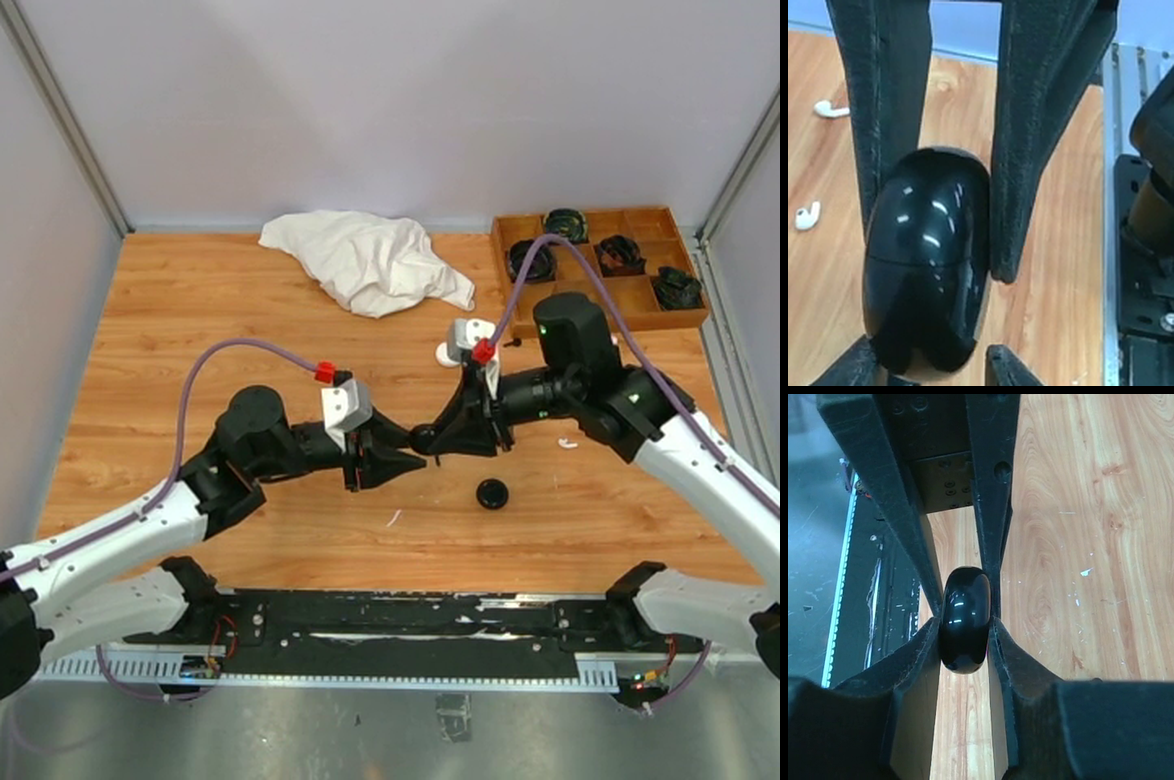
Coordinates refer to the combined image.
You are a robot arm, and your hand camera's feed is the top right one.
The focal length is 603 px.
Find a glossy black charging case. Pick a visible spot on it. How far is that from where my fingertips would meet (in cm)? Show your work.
Where the fingertips would meet: pixel (931, 351), depth ≈ 14.9 cm
Glossy black charging case: pixel (925, 263), depth ≈ 10.5 cm
Ahead = object depth − fingertip depth = 10.5 − 14.9 = -4.4 cm
Right of the fingertips ≈ -0.1 cm
Down from the fingertips ≈ -2.1 cm
Distance = √(ahead² + right² + down²) = √((-4.4)² + (-0.1)² + (-2.1)²) = 4.9 cm
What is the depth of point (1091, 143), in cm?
57.7
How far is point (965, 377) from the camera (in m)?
0.406
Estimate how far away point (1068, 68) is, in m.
0.146
